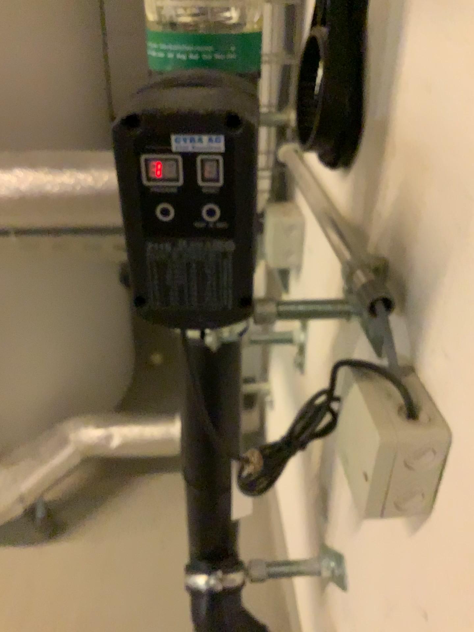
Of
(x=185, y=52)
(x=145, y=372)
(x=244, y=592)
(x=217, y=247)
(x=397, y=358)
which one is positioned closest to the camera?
(x=217, y=247)

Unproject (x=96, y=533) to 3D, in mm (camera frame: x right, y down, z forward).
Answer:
(-309, 496, 1194)

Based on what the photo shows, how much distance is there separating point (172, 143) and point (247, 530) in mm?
1098

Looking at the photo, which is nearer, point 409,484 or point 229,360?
point 409,484

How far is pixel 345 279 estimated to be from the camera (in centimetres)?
50

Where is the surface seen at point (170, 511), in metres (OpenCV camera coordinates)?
(-0.15, 0.47, 1.25)

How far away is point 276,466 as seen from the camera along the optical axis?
0.45 metres

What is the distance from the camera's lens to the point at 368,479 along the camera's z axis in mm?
364

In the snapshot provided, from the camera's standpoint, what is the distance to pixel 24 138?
103 cm

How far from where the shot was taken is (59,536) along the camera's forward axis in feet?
3.89

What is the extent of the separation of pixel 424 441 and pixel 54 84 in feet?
3.36

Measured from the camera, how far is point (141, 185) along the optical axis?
0.28 metres

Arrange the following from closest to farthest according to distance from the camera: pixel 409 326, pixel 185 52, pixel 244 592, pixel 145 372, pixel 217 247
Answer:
pixel 217 247 → pixel 185 52 → pixel 409 326 → pixel 244 592 → pixel 145 372

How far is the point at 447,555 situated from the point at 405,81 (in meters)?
0.33

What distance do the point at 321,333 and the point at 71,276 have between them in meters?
0.73

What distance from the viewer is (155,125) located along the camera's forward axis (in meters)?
0.27

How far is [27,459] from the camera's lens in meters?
1.13

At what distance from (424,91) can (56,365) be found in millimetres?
1118

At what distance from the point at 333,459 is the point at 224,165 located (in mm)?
468

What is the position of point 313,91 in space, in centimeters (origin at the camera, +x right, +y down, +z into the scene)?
(8, -22, 55)

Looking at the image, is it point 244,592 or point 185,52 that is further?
point 244,592

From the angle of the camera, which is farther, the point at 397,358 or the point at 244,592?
the point at 244,592

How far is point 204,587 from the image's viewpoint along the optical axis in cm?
62
